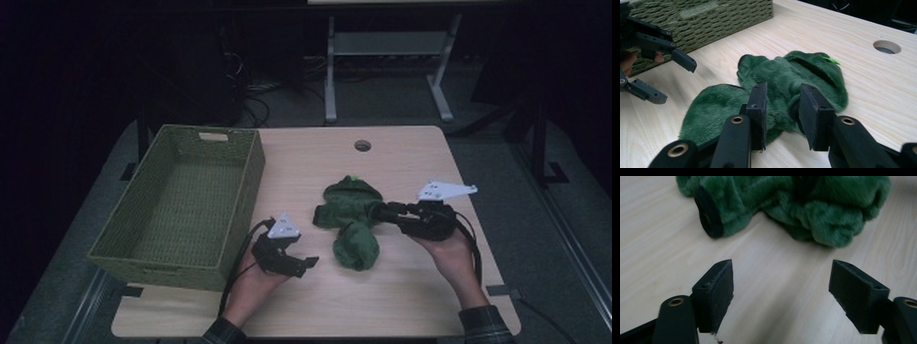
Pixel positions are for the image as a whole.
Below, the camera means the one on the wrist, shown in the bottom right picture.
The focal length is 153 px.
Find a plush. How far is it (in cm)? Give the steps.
Location: (815, 214)
Endpoints: (699, 211), (879, 211)
Size in the image = 879 − 699 = 180 px
Real size ≈ 16.6 cm
Distance = focal length × real size ÷ size in the image = 153 × 16.6 ÷ 180 = 14.1 cm
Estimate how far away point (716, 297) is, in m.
0.072
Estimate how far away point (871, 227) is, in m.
0.194
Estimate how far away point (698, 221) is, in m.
0.177
